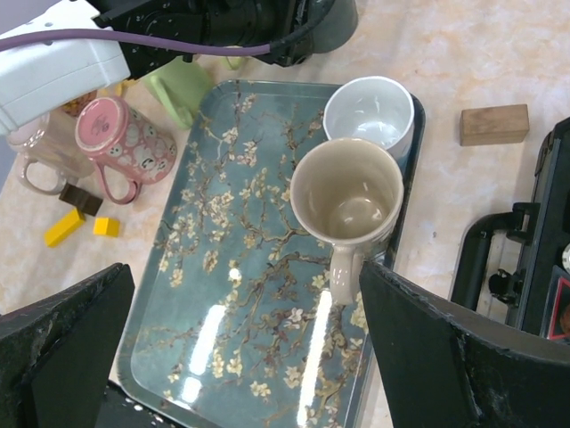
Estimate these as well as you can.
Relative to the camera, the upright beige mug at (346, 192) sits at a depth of 43.5 cm.
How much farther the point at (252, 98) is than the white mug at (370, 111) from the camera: 10.9 cm.
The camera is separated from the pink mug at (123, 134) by 46.3 cm.
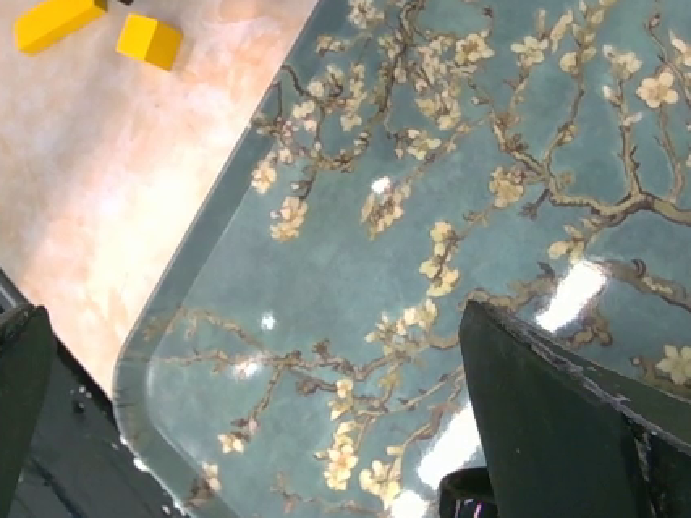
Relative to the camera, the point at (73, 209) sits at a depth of 44.7 cm.
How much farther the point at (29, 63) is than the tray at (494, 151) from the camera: 14.2 cm.
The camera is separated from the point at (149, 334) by 40.0 cm.
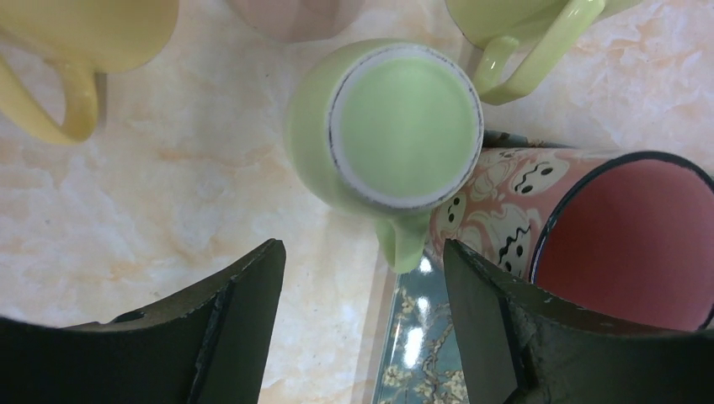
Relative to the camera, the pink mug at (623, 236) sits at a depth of 16.6 cm.
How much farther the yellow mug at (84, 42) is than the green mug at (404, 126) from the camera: 2.6 cm.
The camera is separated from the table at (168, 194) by 20.5 cm.
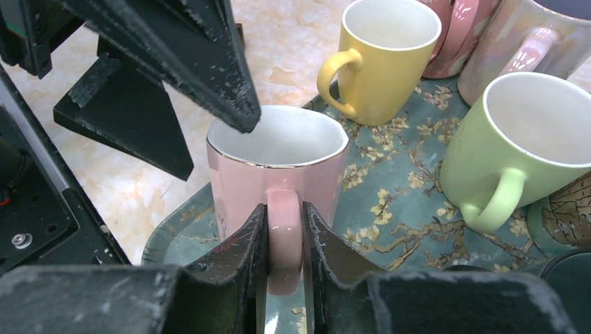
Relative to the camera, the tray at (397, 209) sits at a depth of 27.0 cm.
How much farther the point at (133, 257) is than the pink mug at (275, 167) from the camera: 11.2 cm.
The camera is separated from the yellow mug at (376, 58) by 23.5 cm.
